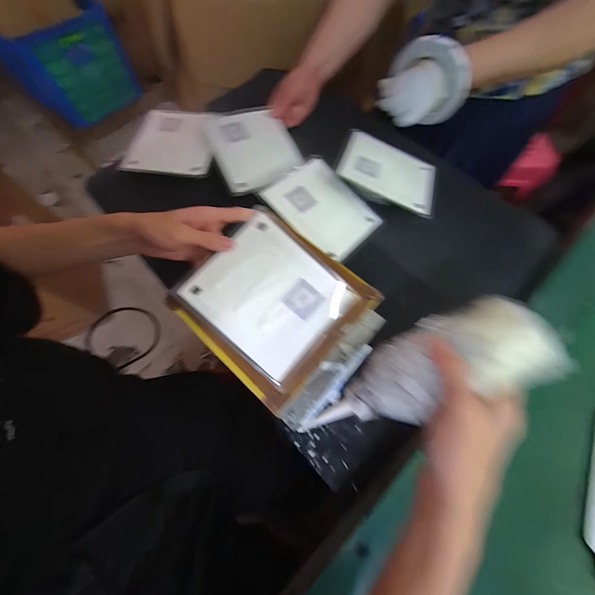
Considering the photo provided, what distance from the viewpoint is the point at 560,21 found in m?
0.343

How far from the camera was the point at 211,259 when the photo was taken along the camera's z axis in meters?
0.314

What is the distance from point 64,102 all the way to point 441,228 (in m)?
1.942

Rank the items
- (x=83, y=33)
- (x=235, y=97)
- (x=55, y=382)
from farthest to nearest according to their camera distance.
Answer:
(x=83, y=33)
(x=235, y=97)
(x=55, y=382)

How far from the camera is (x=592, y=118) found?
81.7 cm

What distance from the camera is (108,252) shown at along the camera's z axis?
31.8 cm

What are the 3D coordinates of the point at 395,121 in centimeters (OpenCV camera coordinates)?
(18.4, -33.2, 48.1)

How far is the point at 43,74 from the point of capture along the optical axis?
49.72 inches

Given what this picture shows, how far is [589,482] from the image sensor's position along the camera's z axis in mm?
293

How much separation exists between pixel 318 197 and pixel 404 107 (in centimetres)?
23.9

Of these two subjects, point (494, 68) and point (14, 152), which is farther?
point (14, 152)

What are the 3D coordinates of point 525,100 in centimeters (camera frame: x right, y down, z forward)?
(43.7, -37.7, 49.0)

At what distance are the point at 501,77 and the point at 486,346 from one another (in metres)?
0.475

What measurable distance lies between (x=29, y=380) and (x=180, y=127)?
0.476 m

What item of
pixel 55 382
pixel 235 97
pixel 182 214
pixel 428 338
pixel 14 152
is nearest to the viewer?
pixel 428 338

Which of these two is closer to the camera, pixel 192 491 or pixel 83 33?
pixel 192 491

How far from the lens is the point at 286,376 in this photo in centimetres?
29.5

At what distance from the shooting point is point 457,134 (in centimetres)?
53.9

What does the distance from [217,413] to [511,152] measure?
0.819m

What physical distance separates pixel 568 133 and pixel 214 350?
133.4cm

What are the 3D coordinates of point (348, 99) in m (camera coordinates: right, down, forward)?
(0.131, -0.505, 0.652)

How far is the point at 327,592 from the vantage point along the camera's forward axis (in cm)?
25.8

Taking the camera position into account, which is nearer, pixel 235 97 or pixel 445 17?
pixel 445 17
